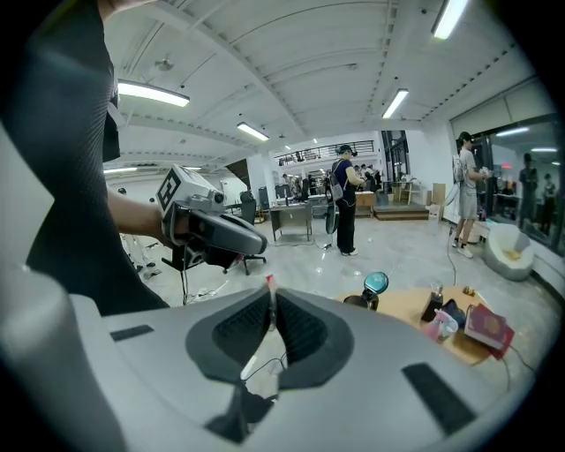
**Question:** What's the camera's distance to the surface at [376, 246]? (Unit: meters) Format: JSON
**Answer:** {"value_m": 2.00}

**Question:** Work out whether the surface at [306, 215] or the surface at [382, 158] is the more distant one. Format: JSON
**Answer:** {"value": "surface at [382, 158]"}

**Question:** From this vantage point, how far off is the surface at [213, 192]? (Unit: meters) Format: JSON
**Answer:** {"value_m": 0.20}

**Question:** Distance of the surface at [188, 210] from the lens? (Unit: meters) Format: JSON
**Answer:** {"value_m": 0.16}

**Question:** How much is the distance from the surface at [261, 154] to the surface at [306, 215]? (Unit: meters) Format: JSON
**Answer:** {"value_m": 3.16}

